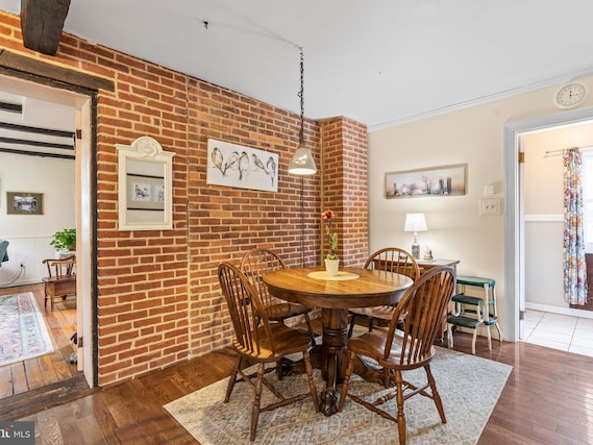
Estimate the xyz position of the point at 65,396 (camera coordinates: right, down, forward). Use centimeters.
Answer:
(-158, 119, 210)

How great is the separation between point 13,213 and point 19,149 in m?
1.18

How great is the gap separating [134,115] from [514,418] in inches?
129

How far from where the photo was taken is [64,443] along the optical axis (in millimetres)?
1660

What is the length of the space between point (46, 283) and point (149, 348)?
283cm

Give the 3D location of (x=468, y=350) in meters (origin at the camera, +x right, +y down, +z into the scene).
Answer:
(1.60, 1.19, 2.86)

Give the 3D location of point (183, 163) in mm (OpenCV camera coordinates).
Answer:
(-965, -509, 2631)

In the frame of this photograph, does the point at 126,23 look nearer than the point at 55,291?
Yes

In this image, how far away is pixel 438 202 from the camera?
354cm

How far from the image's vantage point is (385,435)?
172 centimetres

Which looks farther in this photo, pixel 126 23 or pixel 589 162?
pixel 589 162

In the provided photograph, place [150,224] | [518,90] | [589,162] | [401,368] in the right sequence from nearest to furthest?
[401,368], [150,224], [518,90], [589,162]

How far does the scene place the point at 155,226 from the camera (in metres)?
2.42

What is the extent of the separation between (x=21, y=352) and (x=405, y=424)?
10.7ft

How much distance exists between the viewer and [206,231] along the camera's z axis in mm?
2799

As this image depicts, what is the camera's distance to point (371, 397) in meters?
2.08

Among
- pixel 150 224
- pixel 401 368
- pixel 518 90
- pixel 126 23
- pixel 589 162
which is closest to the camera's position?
pixel 401 368

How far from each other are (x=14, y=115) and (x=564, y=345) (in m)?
6.66

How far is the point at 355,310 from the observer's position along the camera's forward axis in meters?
2.50

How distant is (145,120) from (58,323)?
282cm

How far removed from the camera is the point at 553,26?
2.01 metres

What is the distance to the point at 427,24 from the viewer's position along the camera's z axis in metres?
1.97
